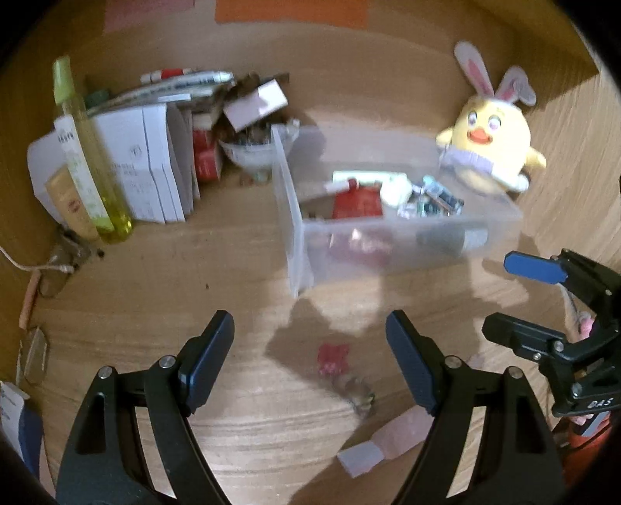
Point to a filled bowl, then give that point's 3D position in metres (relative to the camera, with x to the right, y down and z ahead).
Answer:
(248, 155), at (-0.072, -0.112, 0.258)

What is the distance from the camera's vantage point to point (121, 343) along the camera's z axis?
142 mm

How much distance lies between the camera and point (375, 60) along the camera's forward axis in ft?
0.87

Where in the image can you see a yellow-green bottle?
(85, 163)

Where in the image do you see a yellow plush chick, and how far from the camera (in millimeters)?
(489,144), 262 millimeters

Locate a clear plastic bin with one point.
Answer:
[295, 218]

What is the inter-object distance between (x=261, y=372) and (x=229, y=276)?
8.8cm

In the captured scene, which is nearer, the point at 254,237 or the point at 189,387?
the point at 189,387

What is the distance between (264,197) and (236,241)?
0.07 m

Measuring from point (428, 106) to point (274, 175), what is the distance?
31.5 cm

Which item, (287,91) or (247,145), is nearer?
(247,145)

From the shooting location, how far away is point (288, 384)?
0.14 metres

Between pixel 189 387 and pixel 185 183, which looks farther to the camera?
pixel 185 183

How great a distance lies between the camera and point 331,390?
0.14 m

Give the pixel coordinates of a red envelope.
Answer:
(357, 202)

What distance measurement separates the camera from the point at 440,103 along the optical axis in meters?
0.33

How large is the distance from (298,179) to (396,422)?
0.27m

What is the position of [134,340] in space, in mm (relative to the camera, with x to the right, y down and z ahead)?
(-145, 73, 147)

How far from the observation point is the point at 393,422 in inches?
4.53

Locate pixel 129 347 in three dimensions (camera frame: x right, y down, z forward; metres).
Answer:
(-0.149, 0.079, 0.142)

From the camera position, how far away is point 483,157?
26.6 cm

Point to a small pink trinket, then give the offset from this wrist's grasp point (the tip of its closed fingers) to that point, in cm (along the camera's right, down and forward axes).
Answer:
(332,356), offset (1.6, 4.1, 3.1)

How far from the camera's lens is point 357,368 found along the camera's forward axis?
0.16 metres
